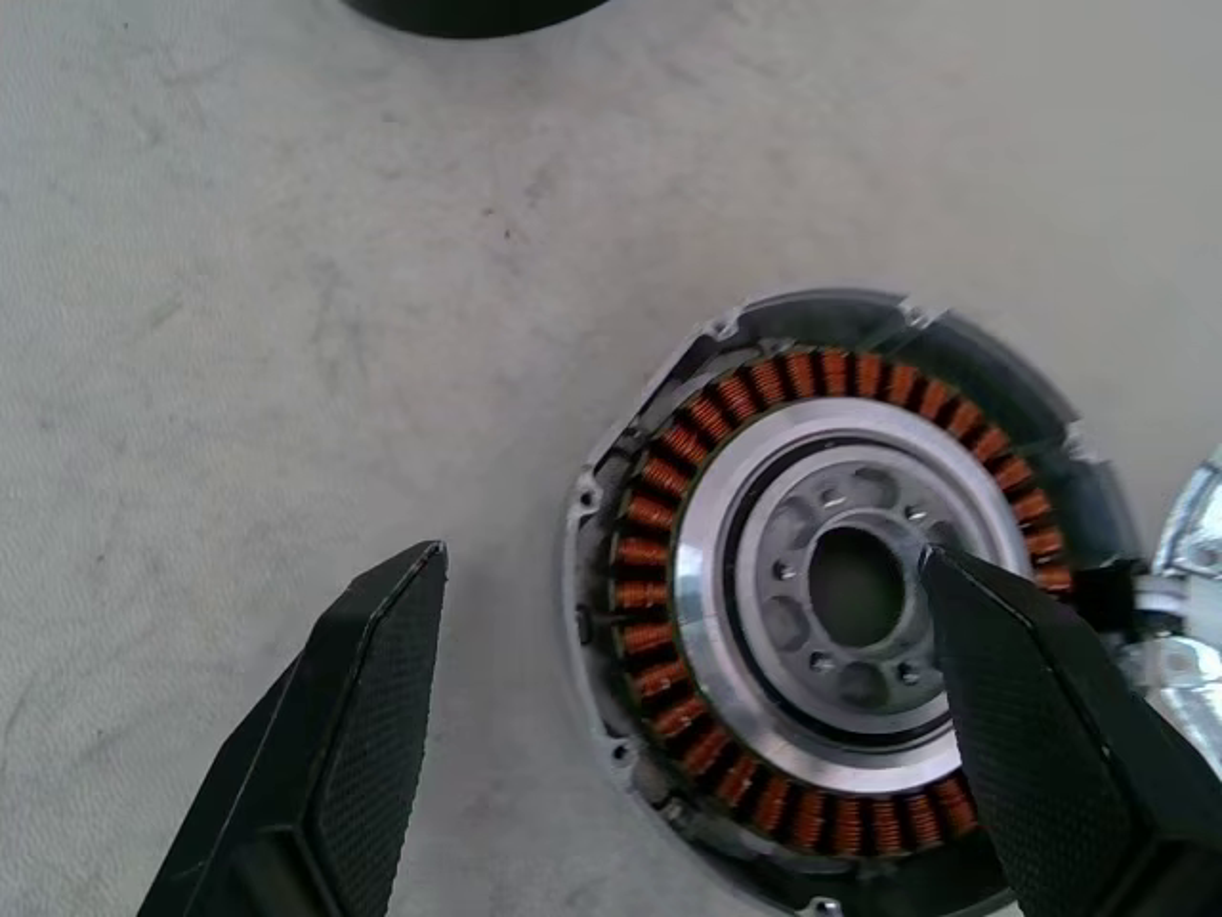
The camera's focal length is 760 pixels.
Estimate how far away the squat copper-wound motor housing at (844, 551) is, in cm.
12.3
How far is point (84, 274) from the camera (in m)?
0.125
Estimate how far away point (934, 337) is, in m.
0.135
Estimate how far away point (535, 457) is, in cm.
13.1
